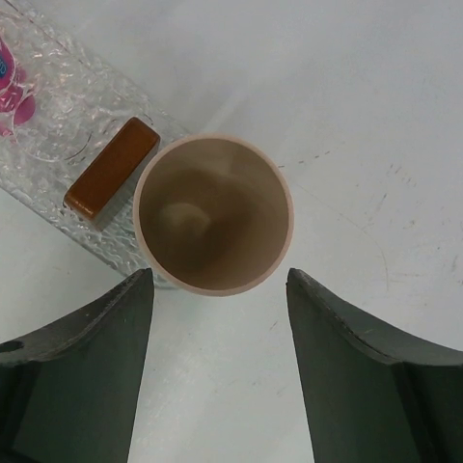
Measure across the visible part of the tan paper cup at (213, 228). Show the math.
True size ≈ 7.7 cm
Edges: (213, 135), (213, 295)
Size in the image = 295 - 135 = 160 px
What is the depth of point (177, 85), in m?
0.299
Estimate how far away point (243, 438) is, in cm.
27.9
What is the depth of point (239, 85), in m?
0.311
